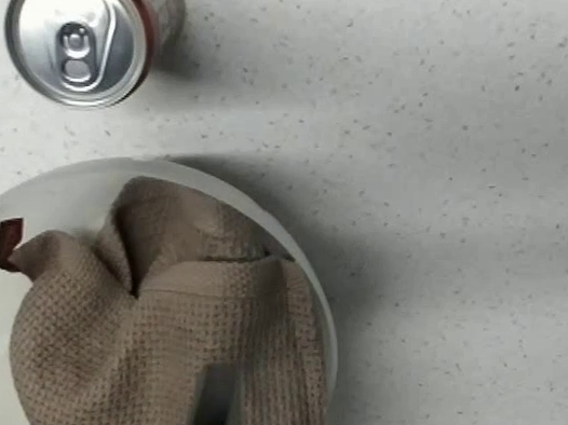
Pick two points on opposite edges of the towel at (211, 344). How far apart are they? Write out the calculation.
Physical span ≈ 16.3 cm
Opposite edges: (11, 335), (322, 349)
Apparent span = sqrt((322 - 11)^2 + (349 - 335)^2) = 311 px
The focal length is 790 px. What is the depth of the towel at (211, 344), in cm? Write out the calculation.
Depth = focal length * physical span / apparent span = 790 * 16.3 / 311 = 41.4 cm
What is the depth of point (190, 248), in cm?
40.3
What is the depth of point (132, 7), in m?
0.29
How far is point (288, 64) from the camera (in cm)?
40.7
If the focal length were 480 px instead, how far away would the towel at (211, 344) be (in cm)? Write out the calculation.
Depth = focal length * physical span / apparent span = 480 * 16.3 / 311 = 25.2 cm
